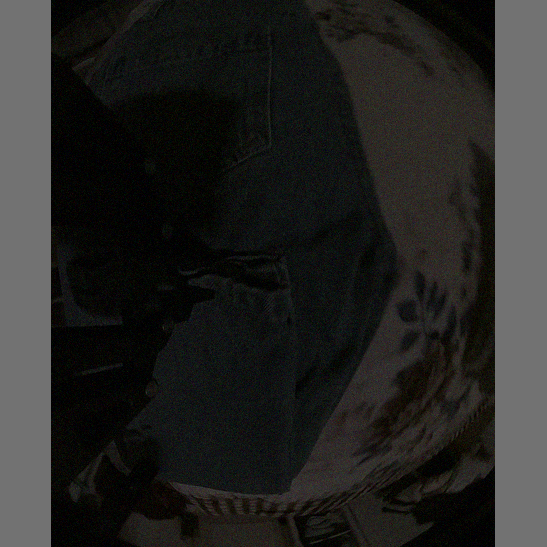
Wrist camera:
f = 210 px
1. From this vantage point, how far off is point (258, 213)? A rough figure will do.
5 inches or so.
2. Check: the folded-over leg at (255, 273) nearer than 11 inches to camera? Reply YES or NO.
YES
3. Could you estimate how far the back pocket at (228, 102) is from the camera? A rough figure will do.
Depth: 4 inches.
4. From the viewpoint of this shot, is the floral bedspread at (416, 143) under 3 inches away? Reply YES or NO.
NO
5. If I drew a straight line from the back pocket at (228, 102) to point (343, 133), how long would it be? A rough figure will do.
About 3 inches, straight-line.
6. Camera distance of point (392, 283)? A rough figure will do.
About 5 inches from the camera.
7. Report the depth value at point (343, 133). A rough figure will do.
Estimated at 4 inches.
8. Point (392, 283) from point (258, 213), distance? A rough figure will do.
~4 inches
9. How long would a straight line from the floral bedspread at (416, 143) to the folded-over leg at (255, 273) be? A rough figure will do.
Around 7 inches, point to point.
